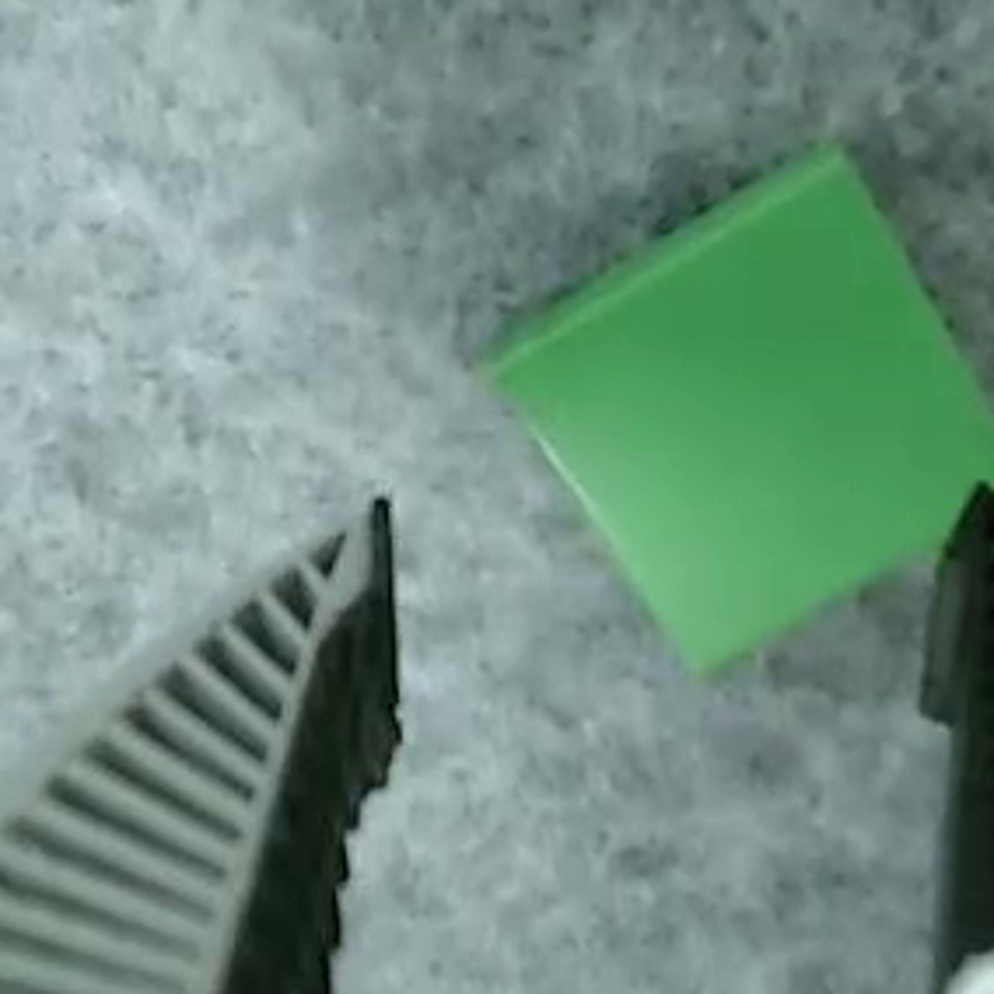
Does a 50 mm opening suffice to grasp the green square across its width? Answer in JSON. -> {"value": true}
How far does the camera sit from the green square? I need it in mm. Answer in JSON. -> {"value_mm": 136}
